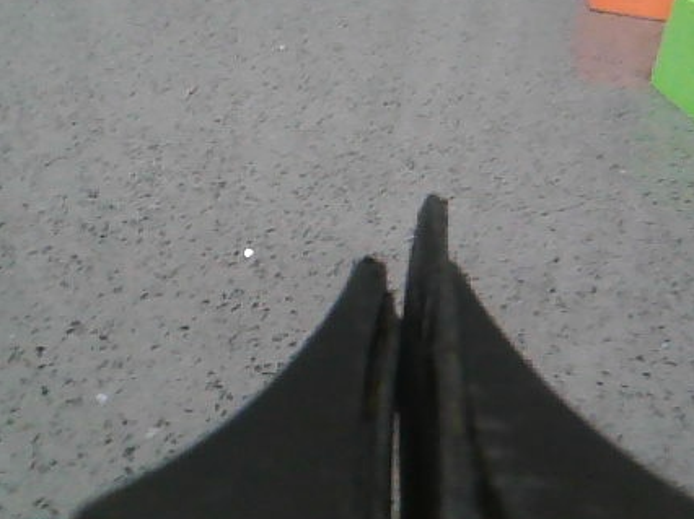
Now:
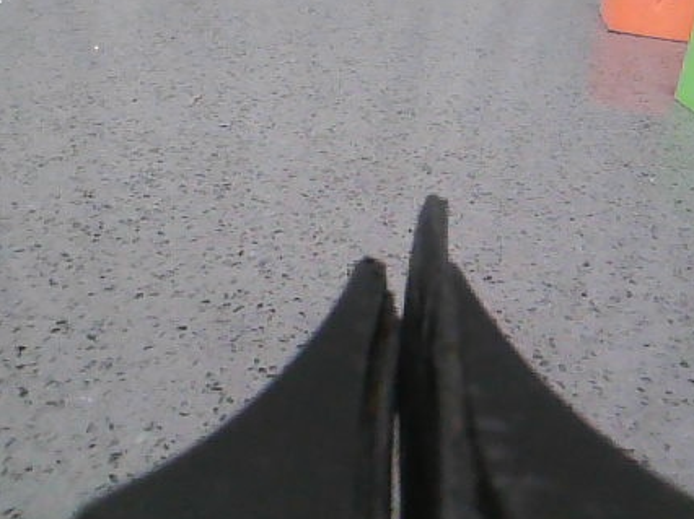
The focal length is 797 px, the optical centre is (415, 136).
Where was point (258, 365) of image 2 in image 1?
[254, 363]
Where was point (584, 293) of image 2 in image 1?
[552, 289]
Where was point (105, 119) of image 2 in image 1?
[105, 114]
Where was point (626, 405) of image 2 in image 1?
[585, 399]
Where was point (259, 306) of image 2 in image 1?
[255, 305]
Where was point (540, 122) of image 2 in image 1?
[520, 112]
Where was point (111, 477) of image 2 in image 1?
[127, 470]
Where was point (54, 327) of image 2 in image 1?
[69, 328]
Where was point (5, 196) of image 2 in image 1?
[16, 196]
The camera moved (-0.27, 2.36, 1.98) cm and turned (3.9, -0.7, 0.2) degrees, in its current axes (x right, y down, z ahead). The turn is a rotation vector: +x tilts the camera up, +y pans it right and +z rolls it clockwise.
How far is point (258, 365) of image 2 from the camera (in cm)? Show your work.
Same point in image 1: (254, 363)
Lens distortion: small
With the camera's turn undone = (254, 363) rotated by (-3.9, 0.7, -0.2) degrees = (262, 423)
Disparity in y = 423 - 365 = 58 px
Pixels from centre = 423 - 136 = 287 px
Depth = (focal length * move down - pixels from centre * move ahead) / disparity = (797 * 2.36 - 287 * 1.98) / 58 = (1880.92 - 568.26) / 58 = 1312.66 / 58 = 22.6 cm
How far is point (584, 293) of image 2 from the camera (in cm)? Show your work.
Same point in image 1: (552, 289)
Lens distortion: small
With the camera's turn undone = (552, 289) rotated by (-3.9, 0.7, -0.2) degrees = (565, 346)
Disparity in y = 346 - 293 = 53 px
Pixels from centre = 346 - 136 = 210 px
Depth = (focal length * move down - pixels from centre * move ahead) / disparity = (797 * 2.36 - 210 * 1.98) / 53 = (1880.92 - 415.8) / 53 = 1465.12 / 53 = 27.6 cm
